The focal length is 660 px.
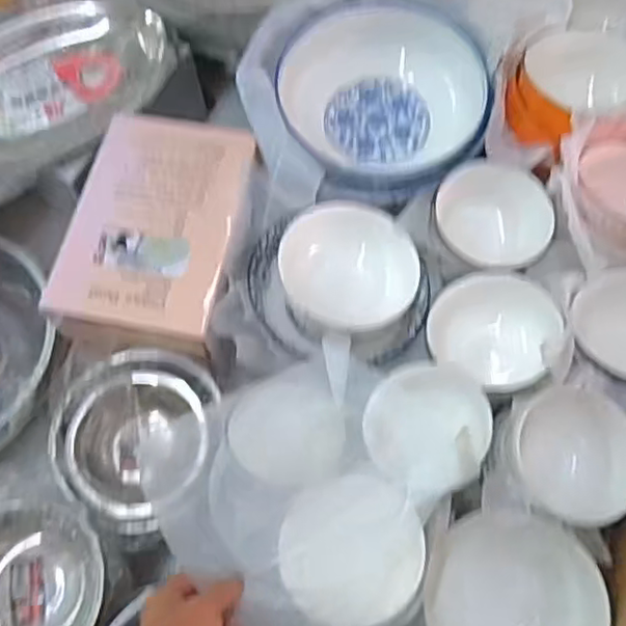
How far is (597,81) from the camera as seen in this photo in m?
0.75

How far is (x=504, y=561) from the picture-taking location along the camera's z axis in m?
0.59

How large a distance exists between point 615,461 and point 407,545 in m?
0.21

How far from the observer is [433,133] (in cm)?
81.0

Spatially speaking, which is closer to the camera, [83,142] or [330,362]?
[330,362]

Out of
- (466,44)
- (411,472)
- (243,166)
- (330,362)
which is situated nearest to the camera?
(411,472)

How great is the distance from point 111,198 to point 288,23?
0.981 ft

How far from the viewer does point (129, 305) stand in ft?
2.17

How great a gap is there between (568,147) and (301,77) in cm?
33.0

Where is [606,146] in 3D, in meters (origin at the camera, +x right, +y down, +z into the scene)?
(0.307, -0.175, 0.696)

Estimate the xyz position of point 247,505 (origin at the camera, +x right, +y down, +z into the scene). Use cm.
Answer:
(-5.8, 16.9, 59.1)

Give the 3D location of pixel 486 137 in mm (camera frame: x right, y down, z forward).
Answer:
(189, -192, 723)

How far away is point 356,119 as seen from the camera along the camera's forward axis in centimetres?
82.0

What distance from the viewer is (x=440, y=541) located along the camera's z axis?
56.3cm

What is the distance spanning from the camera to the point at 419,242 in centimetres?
69.8

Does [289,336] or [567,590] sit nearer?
[567,590]

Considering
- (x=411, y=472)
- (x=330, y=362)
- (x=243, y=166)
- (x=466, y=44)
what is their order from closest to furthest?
(x=411, y=472) < (x=330, y=362) < (x=243, y=166) < (x=466, y=44)

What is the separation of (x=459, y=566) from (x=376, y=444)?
129mm

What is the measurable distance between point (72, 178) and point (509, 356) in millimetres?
531

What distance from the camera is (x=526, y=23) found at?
0.76m

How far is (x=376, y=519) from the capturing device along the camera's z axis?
563 mm

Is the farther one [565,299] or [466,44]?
[466,44]

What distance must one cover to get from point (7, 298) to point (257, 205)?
313 millimetres
